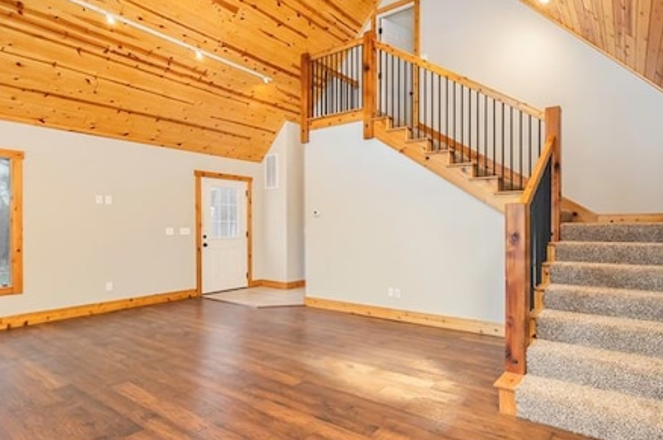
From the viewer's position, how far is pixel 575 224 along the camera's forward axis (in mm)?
3505

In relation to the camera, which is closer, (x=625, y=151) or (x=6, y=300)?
(x=625, y=151)

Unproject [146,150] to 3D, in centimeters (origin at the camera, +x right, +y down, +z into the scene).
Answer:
(-273, -105, 641)

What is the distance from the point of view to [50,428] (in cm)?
258

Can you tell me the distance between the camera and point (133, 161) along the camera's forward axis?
6.29 m

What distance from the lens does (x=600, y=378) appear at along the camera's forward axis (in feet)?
7.18

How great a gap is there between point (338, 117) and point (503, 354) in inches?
146

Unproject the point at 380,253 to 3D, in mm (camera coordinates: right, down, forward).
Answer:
(667, 427, 4999)

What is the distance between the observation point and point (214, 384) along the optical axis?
309 cm

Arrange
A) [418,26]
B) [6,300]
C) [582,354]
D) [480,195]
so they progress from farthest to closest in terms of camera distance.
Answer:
[418,26] → [6,300] → [480,195] → [582,354]

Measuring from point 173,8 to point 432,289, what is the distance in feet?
13.9

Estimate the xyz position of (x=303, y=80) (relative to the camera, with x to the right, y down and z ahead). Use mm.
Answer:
(-366, -2091, 6035)

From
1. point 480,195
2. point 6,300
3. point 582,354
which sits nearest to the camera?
point 582,354

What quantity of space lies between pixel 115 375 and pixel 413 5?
249 inches

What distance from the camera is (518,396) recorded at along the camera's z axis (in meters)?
2.26

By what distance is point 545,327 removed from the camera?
103 inches

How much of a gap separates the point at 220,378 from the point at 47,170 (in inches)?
159

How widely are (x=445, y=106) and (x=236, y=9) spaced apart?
304 cm

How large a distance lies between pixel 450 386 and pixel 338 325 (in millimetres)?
2015

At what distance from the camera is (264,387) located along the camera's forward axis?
117 inches

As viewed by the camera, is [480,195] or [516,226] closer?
[516,226]

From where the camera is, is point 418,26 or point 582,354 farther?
point 418,26

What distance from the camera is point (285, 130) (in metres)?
7.33
